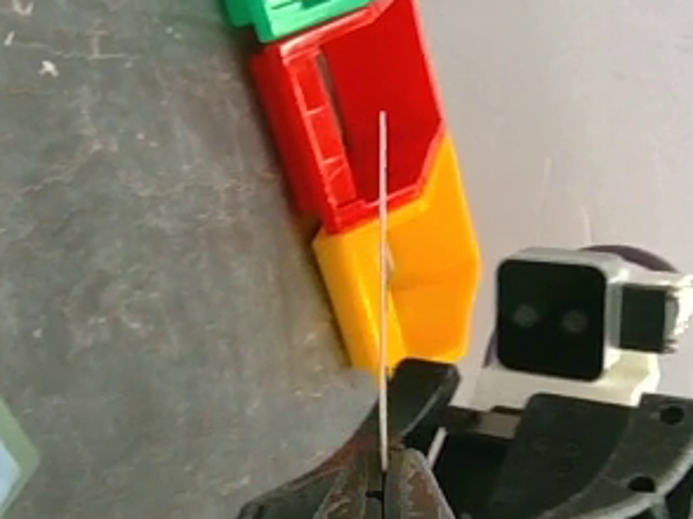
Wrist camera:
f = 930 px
Of the pair pixel <319, 178> and pixel <456, 109>, the one farther out is pixel <456, 109>.
Of the pair pixel <38, 126> and pixel <562, 312>, the one farther out is pixel <38, 126>.
The vector from pixel <319, 178> to pixel <456, 109> has a length of 357 mm.
Seen from the camera, pixel <397, 274> lies at a depth of 766 mm.
From where the picture was taken, pixel <632, 104> is about 841 mm away.
